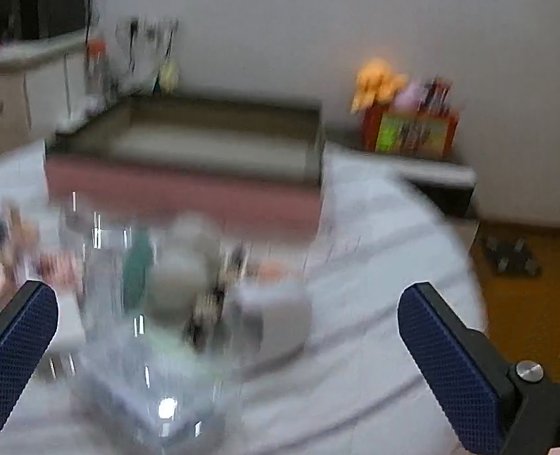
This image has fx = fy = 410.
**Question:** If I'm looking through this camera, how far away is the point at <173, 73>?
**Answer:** 137.9 cm.

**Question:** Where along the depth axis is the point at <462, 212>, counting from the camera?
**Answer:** 126.9 cm.

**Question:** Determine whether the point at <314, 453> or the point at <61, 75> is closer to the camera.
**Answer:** The point at <314, 453>.

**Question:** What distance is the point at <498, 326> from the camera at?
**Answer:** 120.4 cm.

